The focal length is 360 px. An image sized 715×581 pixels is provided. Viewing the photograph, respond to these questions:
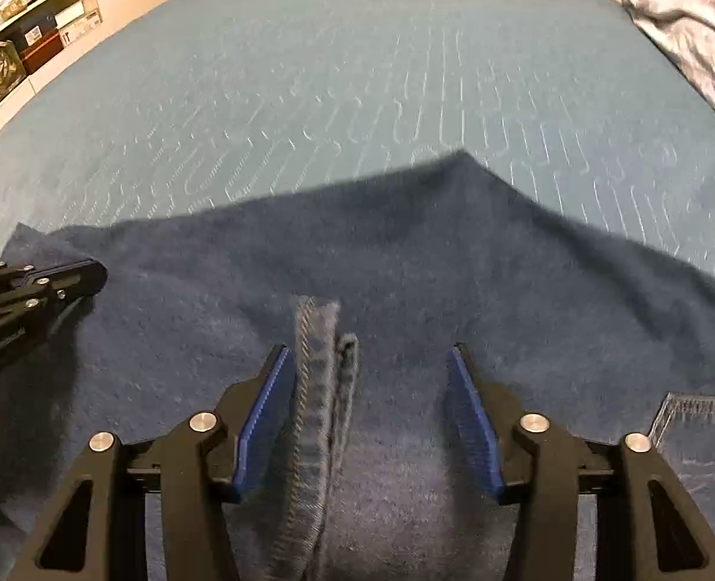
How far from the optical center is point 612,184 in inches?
8.87

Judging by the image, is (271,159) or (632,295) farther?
(271,159)

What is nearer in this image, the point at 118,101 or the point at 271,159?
the point at 271,159

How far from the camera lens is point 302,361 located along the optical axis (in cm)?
15.3

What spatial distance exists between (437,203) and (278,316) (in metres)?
0.10

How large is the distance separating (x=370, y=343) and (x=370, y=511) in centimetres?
7.3

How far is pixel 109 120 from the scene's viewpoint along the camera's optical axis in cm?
30.9

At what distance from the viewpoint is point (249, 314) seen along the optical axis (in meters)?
0.17

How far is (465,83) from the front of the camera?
0.981ft

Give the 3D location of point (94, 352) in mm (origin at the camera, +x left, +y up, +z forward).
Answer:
(146, -37, 160)

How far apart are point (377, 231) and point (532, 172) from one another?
5.47 inches

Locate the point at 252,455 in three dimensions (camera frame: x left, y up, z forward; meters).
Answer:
(0.025, -0.039, 0.076)

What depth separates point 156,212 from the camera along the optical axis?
0.22 m

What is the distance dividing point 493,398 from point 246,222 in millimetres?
160

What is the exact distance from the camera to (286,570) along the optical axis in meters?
0.11

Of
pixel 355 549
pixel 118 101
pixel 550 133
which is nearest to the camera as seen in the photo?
pixel 355 549

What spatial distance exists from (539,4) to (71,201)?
34.46 inches

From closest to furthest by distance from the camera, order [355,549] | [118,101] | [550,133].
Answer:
1. [355,549]
2. [550,133]
3. [118,101]

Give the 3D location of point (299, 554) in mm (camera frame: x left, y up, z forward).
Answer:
(24, -104, 113)

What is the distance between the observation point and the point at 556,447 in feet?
0.21

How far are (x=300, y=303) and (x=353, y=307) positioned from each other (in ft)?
0.08

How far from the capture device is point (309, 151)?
24.8cm

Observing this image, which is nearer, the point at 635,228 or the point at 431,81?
the point at 635,228
